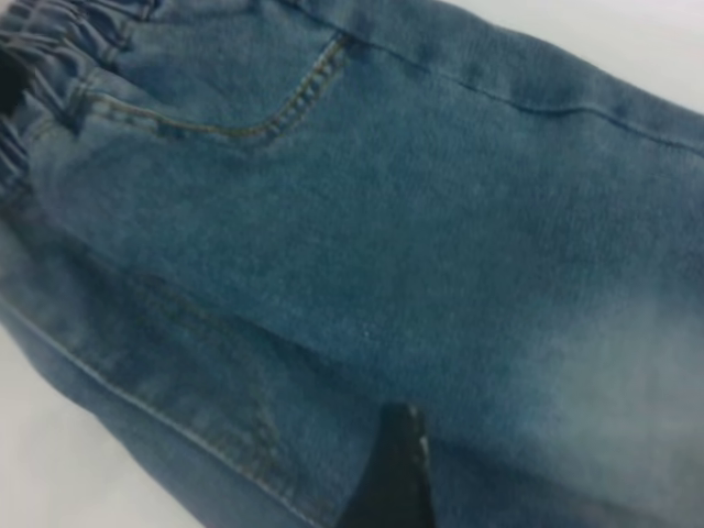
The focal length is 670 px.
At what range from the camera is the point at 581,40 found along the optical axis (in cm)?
29.8

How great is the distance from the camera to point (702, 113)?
28.3cm
